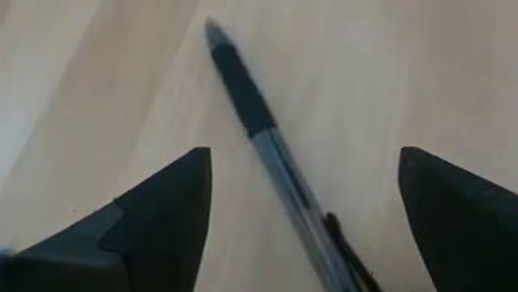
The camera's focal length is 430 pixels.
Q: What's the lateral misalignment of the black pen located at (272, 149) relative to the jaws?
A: 0.9 cm to the left
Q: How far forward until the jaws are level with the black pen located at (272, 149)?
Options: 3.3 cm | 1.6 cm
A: 3.3 cm
